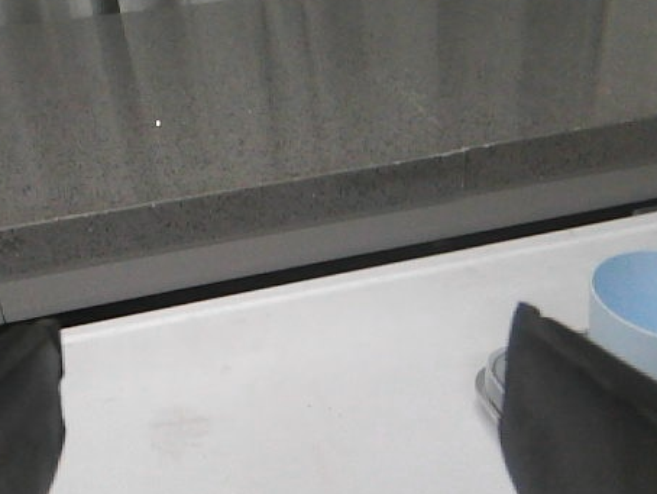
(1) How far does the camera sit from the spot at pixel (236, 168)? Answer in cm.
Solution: around 55.2 cm
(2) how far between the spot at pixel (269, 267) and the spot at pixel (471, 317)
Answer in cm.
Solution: around 16.3 cm
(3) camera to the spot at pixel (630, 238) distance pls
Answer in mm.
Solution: around 624 mm
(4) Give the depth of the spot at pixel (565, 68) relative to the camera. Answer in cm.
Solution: around 70.6 cm
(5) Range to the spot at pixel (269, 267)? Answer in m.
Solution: around 0.583 m
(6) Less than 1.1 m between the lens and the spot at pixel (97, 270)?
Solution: yep
